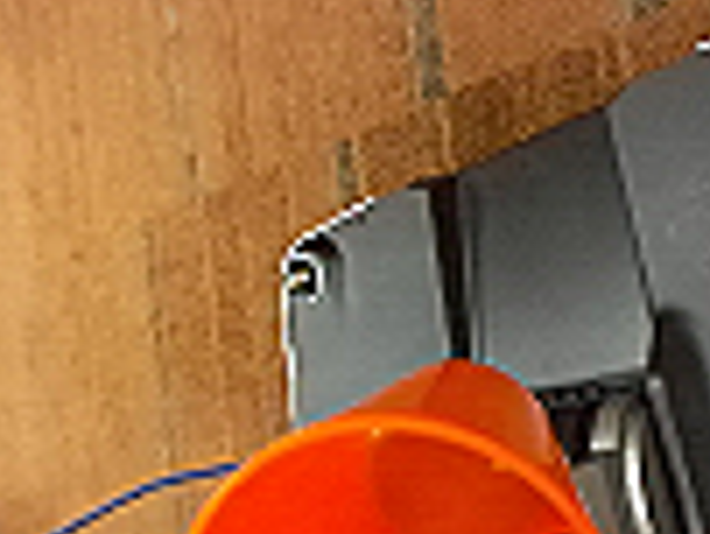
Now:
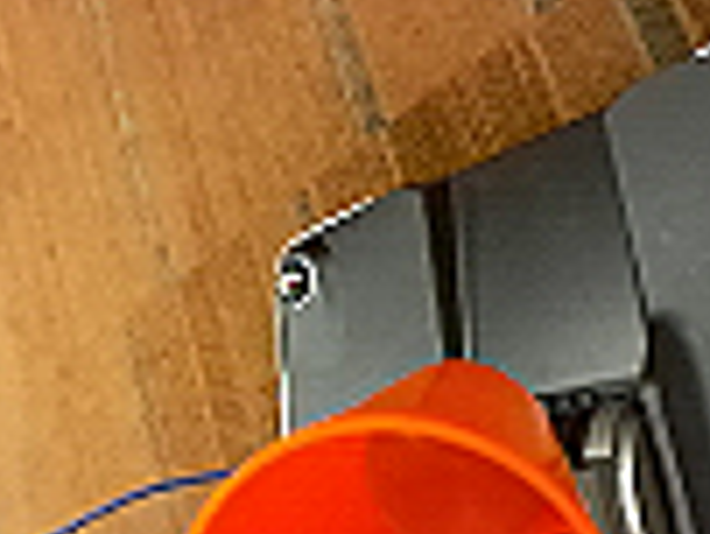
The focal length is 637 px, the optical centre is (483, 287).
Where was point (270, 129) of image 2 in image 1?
[322, 67]
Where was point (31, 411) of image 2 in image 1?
[40, 284]
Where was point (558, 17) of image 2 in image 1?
[656, 29]
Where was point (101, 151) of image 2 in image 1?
[142, 38]
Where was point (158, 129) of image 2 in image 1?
[204, 32]
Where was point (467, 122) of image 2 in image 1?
[532, 116]
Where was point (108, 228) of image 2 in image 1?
[139, 123]
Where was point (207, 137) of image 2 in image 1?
[255, 54]
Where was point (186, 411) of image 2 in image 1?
[193, 327]
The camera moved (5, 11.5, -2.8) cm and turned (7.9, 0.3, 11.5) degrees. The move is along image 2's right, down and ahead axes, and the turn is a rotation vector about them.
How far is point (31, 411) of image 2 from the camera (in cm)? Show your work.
Match in image 1: (40, 284)
Lens distortion: small
With the camera's turn undone = (40, 284) rotated by (-7.9, -0.3, -11.5) degrees = (44, 463)
Disparity in y = 463 - 411 = 52 px
Pixels from centre = 463 - 287 = 176 px
Depth = (focal length * move down - pixels from centre * move ahead) / disparity = (637 * 11.5 - 176 * (-2.8)) / 52 = (7325.5 - (-492.8)) / 52 = 7818.3 / 52 = 150.4 cm
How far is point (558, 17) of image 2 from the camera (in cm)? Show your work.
Match in image 1: (656, 29)
Lens distortion: small
With the camera's turn undone = (656, 29) rotated by (-7.9, -0.3, -11.5) degrees = (601, 99)
Disparity in y = 99 - 17 = 82 px
Pixels from centre = 99 - 287 = -188 px
Depth = (focal length * move down - pixels from centre * move ahead) / disparity = (637 * 11.5 - (-188) * (-2.8)) / 82 = (7325.5 - 526.4) / 82 = 6799.1 / 82 = 82.9 cm
